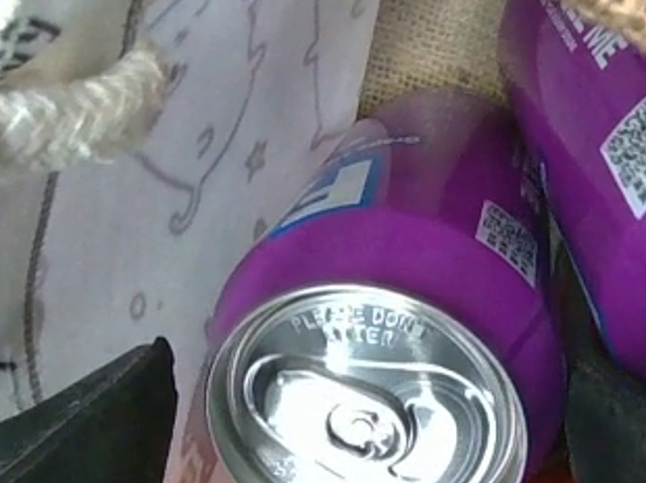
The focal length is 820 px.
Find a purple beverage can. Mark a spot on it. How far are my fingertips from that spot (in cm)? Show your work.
Where the fingertips would meet: pixel (364, 363), depth ≈ 14.9 cm
Purple beverage can: pixel (386, 398), depth ≈ 13.1 cm
Forward = object depth − fingertip depth = 13.1 − 14.9 = -1.8 cm
Right of the fingertips ≈ 0.4 cm
Down from the fingertips ≈ 0.3 cm
Straight-line distance = √(forward² + right² + down²) = √((-1.8)² + 0.4² + 0.3²) = 1.9 cm
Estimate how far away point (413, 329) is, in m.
0.13
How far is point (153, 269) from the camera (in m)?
0.15
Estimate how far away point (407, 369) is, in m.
0.13
